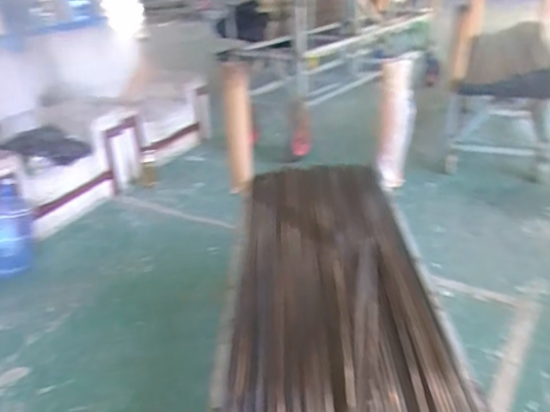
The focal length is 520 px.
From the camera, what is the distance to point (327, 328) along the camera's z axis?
4.803ft

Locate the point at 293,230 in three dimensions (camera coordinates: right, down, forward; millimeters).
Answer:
(63, 86, 1818)

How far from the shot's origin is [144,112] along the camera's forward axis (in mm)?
2545

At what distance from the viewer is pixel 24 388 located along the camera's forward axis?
178.9 cm

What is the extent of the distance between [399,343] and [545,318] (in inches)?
46.65

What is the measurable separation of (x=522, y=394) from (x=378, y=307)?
0.846m

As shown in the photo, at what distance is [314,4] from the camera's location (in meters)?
2.769

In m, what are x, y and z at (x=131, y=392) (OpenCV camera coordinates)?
(-0.499, 0.650, 1.808)

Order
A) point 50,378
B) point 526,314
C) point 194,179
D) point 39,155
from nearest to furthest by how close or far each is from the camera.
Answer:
point 50,378 → point 526,314 → point 39,155 → point 194,179

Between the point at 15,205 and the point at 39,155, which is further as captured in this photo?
the point at 39,155

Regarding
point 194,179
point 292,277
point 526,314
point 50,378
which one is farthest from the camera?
point 194,179

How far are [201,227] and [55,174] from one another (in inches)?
32.36

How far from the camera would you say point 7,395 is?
1.761 m

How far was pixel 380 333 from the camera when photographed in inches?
46.96

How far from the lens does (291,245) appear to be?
5.733 ft

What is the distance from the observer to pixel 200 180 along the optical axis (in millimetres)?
2794

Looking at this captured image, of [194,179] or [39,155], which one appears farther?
[194,179]

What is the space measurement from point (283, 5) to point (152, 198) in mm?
1231

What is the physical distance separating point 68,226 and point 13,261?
0.295 meters

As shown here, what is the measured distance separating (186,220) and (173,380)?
2.727 feet

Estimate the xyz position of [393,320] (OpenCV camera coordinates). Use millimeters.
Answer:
(278, 270, 1217)

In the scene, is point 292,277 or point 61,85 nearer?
point 292,277

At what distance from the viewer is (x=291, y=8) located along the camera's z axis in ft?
8.809
